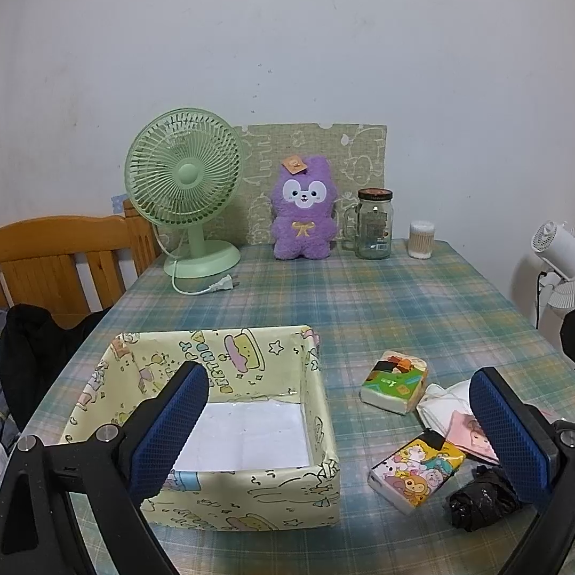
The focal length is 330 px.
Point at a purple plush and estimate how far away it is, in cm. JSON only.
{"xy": [302, 198], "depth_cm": 65.4}
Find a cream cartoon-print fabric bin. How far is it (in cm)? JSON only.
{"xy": [260, 362], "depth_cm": 29.1}
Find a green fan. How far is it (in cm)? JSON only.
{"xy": [183, 162], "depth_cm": 48.0}
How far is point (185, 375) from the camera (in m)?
0.10
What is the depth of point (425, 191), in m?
0.76
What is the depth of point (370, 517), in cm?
20.7
